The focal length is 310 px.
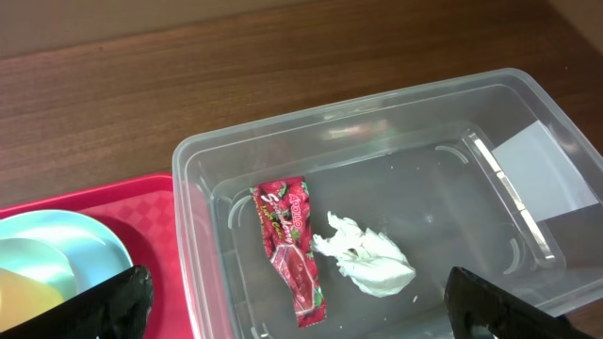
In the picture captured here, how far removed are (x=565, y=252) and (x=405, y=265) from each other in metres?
0.16

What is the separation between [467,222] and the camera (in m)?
0.32

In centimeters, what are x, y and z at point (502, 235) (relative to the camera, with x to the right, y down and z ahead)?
(20.8, 6.9, 31.0)

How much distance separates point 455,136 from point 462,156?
25mm

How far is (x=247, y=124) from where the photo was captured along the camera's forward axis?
0.765 feet

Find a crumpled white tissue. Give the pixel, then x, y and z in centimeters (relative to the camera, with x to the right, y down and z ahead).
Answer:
(366, 259), at (5.9, 7.8, 26.3)

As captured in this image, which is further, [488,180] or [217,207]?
[488,180]

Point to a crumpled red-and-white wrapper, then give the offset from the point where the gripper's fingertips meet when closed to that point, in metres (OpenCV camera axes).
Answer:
(293, 246), offset (-0.005, 0.036, 0.186)

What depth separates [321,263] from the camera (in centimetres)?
28.7

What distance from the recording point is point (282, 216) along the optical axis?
295 millimetres

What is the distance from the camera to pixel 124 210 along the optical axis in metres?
0.30

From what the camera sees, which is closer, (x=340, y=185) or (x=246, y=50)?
(x=340, y=185)

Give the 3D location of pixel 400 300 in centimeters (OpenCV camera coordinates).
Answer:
(9.4, 12.1, 27.9)

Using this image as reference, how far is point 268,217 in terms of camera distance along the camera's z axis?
0.29 meters

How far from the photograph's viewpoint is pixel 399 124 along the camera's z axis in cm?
29.4

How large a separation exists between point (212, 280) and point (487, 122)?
306 millimetres

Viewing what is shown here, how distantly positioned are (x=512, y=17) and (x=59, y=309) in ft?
2.00

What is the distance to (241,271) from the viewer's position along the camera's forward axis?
0.924 ft

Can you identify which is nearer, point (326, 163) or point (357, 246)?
point (357, 246)

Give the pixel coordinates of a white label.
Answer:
[541, 161]
